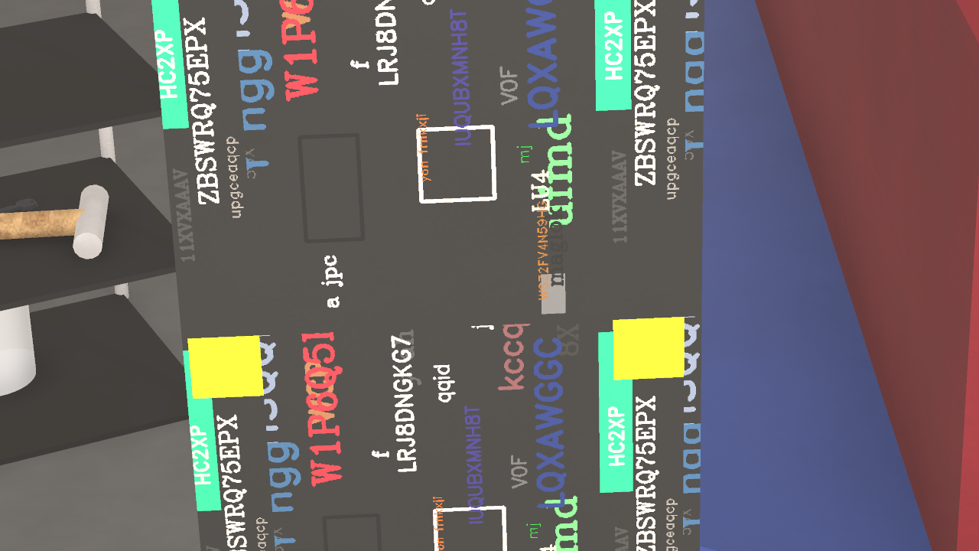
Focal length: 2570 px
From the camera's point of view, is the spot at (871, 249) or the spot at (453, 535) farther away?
spot at (871, 249)
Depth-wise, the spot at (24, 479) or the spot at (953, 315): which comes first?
spot at (953, 315)
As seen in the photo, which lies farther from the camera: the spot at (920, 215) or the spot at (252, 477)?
spot at (920, 215)
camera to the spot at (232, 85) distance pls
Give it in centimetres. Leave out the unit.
42.5
